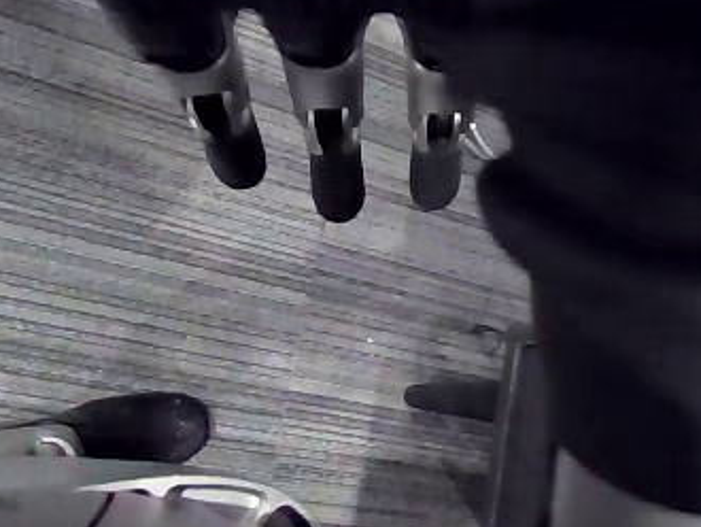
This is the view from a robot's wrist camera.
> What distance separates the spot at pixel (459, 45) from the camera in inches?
2.6
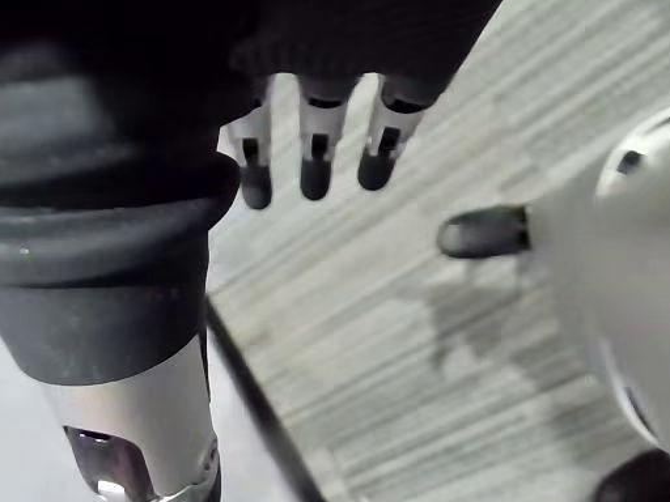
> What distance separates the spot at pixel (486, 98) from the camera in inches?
21.9
